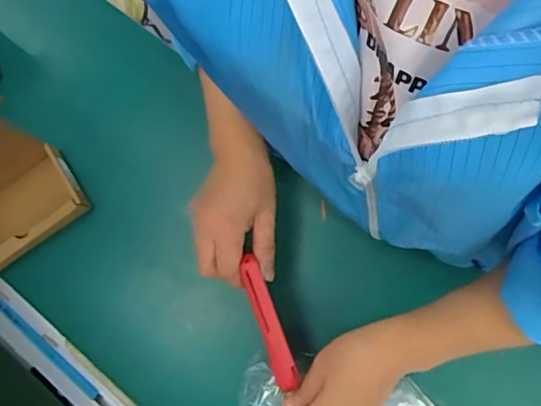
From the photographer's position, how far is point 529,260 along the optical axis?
0.31 meters

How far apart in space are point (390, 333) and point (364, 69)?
0.782 ft

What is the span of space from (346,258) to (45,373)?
324mm

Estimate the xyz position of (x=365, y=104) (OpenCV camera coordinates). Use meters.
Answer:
(0.043, -0.044, 0.227)

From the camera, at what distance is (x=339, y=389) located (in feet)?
1.30

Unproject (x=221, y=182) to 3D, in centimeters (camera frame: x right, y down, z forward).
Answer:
(-4.0, -1.8, 42.9)

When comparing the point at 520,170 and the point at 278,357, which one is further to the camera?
the point at 278,357

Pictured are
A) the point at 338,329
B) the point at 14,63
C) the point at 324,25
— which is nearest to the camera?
the point at 324,25

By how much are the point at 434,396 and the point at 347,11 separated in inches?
15.41

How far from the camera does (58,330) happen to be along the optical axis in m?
0.54

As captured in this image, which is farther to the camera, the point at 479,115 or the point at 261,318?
the point at 261,318

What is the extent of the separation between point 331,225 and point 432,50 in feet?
1.07

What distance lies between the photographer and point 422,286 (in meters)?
0.48

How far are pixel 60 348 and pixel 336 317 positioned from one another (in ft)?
0.92

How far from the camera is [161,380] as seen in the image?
20.51 inches

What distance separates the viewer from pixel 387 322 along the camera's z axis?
1.292 ft

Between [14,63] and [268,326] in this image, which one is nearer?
[268,326]

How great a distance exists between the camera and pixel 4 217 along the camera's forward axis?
1.855ft

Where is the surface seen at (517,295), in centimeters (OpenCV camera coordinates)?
(15.5, 5.8, 31.7)

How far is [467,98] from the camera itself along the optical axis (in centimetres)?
16.8

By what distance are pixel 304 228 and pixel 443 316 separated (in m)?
0.17

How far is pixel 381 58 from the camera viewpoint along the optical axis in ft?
0.66

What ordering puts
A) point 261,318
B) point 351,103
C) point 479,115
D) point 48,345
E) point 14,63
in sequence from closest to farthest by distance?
point 479,115, point 351,103, point 261,318, point 48,345, point 14,63
